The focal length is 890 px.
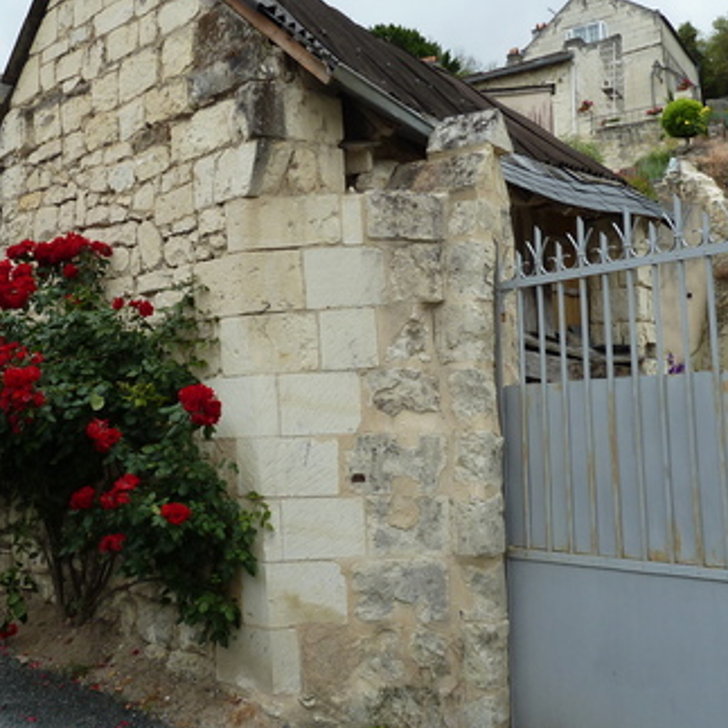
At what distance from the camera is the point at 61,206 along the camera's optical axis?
17.0ft

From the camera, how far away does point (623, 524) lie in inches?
138

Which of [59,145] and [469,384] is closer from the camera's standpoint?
[469,384]

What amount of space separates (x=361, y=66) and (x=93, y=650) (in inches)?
139

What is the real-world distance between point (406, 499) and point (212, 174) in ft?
5.58

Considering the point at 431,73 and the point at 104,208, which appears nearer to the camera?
the point at 104,208

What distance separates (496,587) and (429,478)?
1.68 ft

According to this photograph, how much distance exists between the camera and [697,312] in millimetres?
7439

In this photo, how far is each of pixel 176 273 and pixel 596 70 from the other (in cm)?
2072

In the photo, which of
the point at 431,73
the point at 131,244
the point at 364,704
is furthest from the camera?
the point at 431,73

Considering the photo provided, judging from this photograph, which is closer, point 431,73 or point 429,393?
point 429,393

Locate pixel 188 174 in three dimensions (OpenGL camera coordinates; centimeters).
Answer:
(-85, 92, -424)

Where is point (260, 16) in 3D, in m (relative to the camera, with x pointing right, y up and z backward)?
(-0.45, 1.53, -3.83)

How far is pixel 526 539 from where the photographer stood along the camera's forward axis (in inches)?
150

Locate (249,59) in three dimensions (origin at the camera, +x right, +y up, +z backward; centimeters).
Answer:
(-52, 137, -392)

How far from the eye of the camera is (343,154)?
412 cm

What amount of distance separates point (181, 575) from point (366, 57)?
3.48 m

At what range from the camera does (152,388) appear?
156 inches

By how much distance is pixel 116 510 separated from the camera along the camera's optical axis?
3821mm

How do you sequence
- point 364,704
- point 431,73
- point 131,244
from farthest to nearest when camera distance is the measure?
point 431,73
point 131,244
point 364,704

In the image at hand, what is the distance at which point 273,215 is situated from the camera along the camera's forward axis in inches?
152

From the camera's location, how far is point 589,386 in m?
3.57

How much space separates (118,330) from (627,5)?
23212mm
